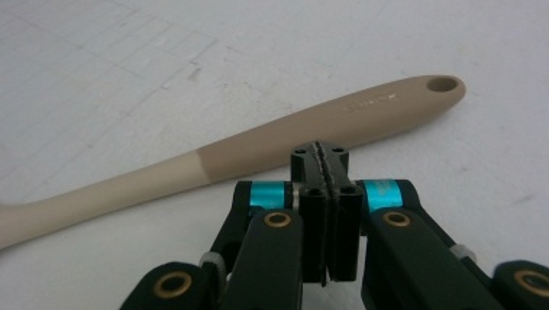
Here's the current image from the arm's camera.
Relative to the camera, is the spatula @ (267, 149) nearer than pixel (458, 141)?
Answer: yes
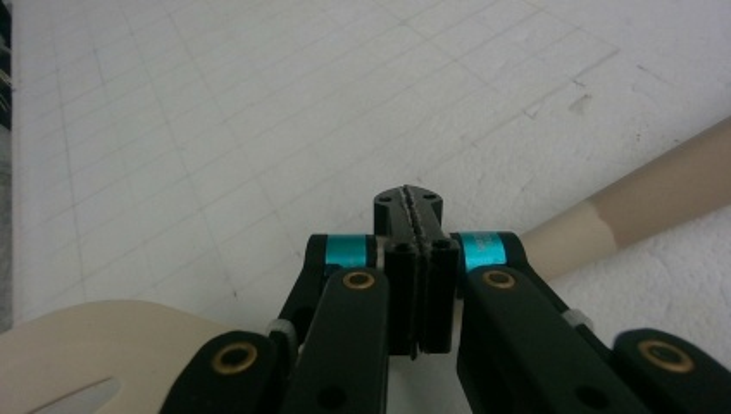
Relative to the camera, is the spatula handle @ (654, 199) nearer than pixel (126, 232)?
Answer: yes
